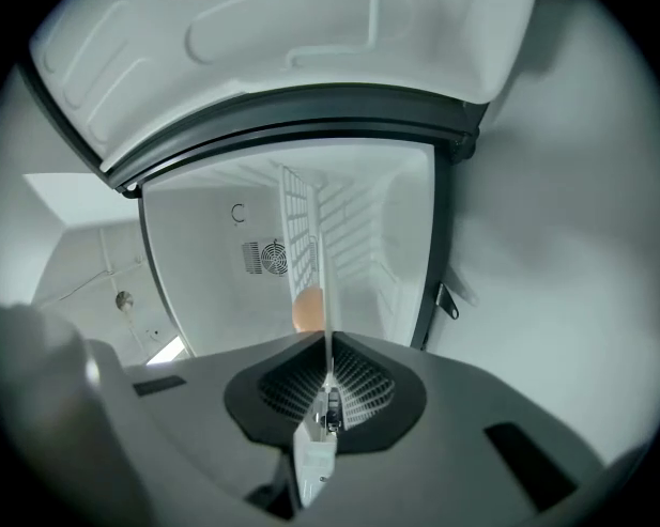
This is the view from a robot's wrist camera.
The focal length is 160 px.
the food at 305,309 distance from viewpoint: 15.2 cm
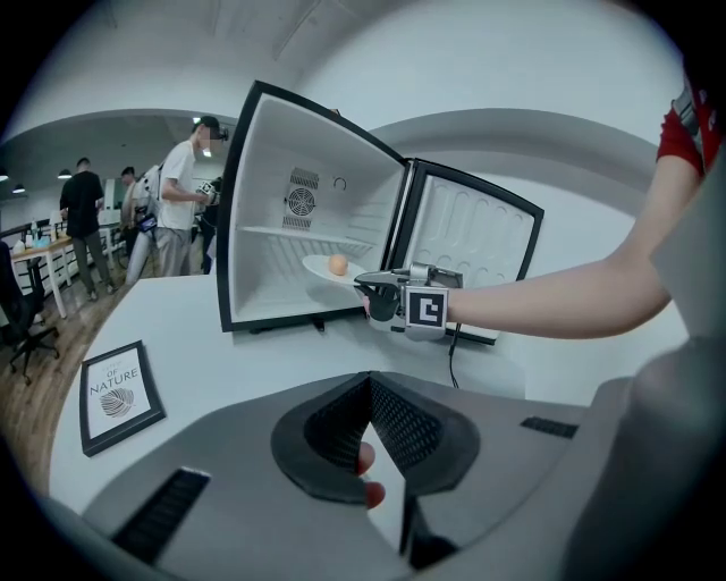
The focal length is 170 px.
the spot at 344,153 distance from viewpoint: 38.7 cm
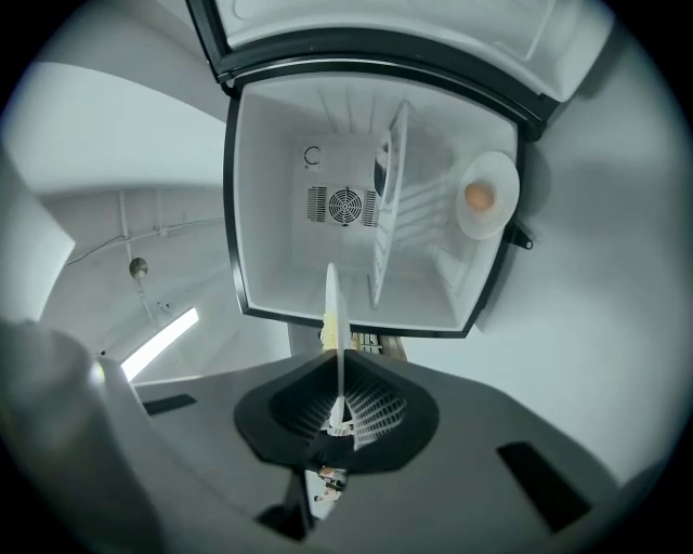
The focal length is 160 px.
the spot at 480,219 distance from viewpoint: 22.6 cm
